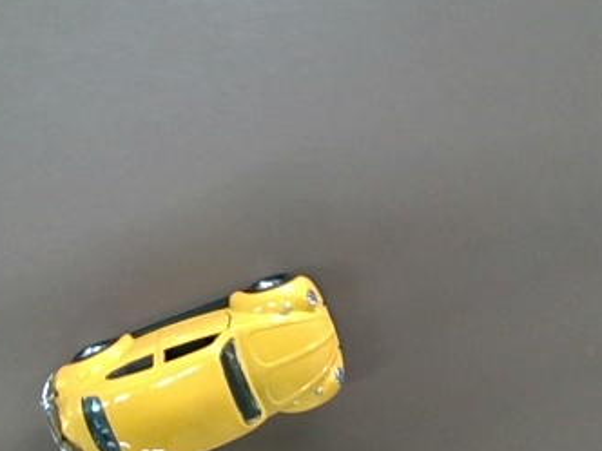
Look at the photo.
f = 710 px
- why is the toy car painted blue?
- It's not blue, it's yellow.
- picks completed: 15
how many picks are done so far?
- 15 picks
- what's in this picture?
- A toy car lies on a plain, dark grey-brown surface, partly cut off by the bottom edge of the frame.
- What depth does the camera see the surface at column 274, row 335 at? Round it. Spell it out.
- Twenty-four centimetres.
- How far away does the yellow beetle car at pixel column 194, row 397 sit from the point where this was shot? Round it. Spell it out.
- Twenty-three centimetres.
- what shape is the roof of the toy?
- The roof is rounded and smoothly curved.
